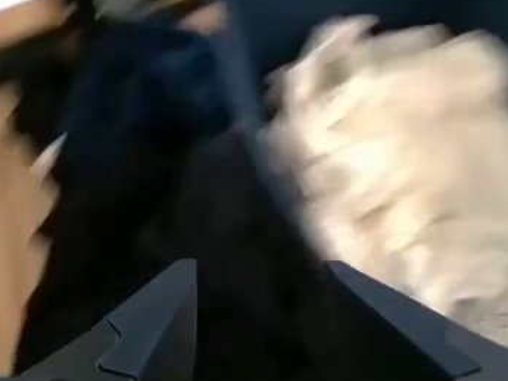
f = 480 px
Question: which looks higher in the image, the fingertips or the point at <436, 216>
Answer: the point at <436, 216>

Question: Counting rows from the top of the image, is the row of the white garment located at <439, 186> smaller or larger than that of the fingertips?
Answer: smaller

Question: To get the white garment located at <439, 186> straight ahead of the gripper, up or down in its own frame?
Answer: down

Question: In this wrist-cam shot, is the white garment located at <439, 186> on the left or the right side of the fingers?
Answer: right

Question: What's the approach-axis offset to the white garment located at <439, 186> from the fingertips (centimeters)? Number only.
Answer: 29.1

